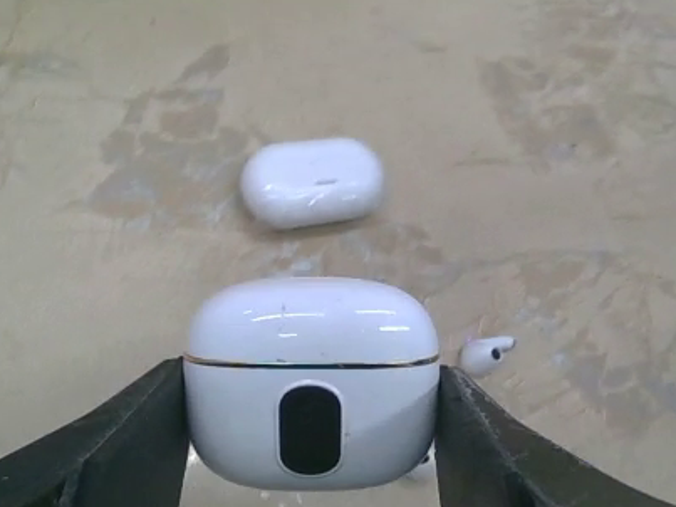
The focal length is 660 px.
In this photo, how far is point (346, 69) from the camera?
14.07 inches

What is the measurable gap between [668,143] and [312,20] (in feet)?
0.760

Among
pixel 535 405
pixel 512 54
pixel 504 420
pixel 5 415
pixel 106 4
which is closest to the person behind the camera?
pixel 504 420

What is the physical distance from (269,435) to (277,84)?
24.5 cm

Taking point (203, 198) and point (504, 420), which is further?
point (203, 198)

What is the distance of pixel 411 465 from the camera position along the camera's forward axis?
5.21 inches

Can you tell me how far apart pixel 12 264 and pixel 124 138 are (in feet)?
0.251

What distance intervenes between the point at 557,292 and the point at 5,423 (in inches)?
9.91

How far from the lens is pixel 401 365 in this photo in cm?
12.8

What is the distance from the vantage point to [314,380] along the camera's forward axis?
4.98 inches

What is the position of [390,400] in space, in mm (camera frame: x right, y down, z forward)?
(10, 29, 127)

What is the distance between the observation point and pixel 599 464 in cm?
28.9

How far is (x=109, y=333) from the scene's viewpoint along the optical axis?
0.257 m

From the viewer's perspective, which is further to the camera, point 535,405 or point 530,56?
point 530,56

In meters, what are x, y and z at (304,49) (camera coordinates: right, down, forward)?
(-0.018, -0.109, 0.356)

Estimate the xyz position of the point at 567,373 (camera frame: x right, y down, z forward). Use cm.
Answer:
(10.9, 5.7, 30.6)

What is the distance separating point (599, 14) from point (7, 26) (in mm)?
366

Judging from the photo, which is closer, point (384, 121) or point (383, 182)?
point (383, 182)

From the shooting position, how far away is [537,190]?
35.5 centimetres

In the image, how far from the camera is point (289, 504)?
245 mm

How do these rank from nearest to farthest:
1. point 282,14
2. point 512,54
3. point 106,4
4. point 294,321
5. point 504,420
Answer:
point 504,420 < point 294,321 < point 106,4 < point 282,14 < point 512,54

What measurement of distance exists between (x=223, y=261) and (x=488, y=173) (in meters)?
0.153

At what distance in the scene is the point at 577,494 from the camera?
76 mm
